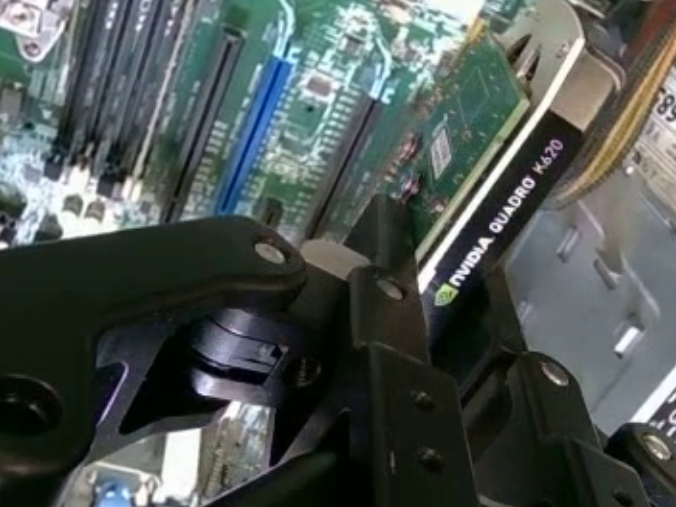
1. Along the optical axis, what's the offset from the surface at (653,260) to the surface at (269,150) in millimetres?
82
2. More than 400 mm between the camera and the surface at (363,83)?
No.
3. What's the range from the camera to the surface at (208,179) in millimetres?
334
